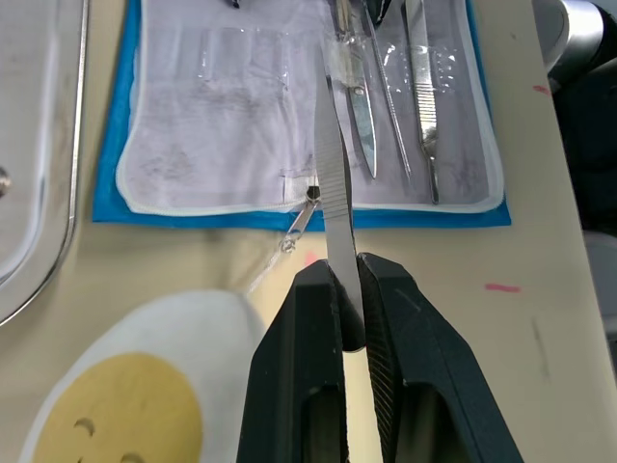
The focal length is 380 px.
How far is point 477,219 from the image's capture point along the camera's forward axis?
6.83 inches

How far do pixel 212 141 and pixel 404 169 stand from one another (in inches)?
3.50

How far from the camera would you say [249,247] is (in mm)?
165

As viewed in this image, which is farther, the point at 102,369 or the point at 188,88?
the point at 188,88

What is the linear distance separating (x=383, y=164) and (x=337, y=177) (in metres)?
0.08

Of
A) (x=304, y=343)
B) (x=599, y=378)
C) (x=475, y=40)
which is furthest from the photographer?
(x=475, y=40)

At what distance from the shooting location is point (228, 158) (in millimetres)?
172

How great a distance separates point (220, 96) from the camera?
0.18 m

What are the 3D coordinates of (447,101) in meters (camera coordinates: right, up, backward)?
(0.068, 0.063, -0.186)

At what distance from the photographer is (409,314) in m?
0.07

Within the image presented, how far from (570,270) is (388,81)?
12.3 centimetres

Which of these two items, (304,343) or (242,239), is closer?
(304,343)

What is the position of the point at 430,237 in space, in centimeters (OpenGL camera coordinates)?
(5.4, -0.3, -17.2)

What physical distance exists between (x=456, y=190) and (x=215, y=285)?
0.12 metres

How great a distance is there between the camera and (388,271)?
81mm

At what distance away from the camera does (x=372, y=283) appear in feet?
0.26

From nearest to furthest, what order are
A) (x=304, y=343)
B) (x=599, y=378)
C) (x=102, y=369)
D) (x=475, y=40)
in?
(x=304, y=343) → (x=102, y=369) → (x=599, y=378) → (x=475, y=40)

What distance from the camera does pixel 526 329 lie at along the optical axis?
16.6 cm

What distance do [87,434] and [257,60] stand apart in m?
0.17

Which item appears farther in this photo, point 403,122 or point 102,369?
point 403,122

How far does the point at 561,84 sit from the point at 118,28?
370mm

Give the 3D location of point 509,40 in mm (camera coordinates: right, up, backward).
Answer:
(109, 104, -207)

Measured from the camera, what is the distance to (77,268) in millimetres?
156
